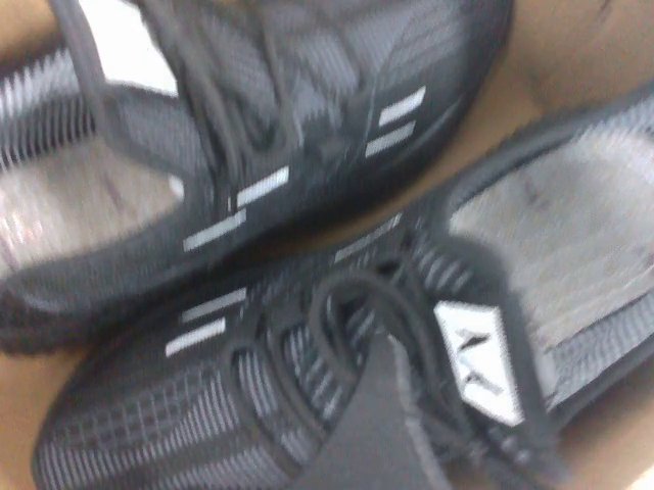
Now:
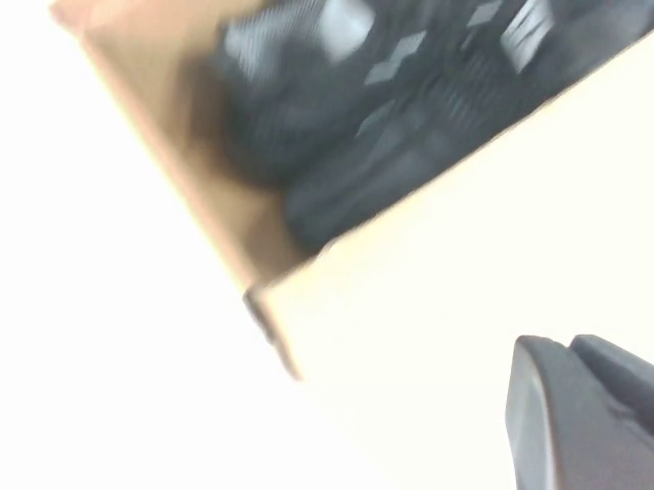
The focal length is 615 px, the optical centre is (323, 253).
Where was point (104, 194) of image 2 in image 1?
out of view
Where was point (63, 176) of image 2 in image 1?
out of view
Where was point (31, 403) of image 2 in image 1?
out of view
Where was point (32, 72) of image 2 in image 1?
out of view
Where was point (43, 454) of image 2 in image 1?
out of view
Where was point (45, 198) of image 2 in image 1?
out of view
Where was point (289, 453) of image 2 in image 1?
out of view
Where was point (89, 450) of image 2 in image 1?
out of view
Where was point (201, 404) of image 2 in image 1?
out of view
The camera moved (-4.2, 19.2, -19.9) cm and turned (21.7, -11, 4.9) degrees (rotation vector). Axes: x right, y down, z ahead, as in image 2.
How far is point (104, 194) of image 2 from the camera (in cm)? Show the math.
Match in image 1: out of view, so can't triangulate
Estimated depth: about 49.1 cm
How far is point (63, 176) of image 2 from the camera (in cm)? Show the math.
Match in image 1: out of view, so can't triangulate
Estimated depth: about 50.9 cm
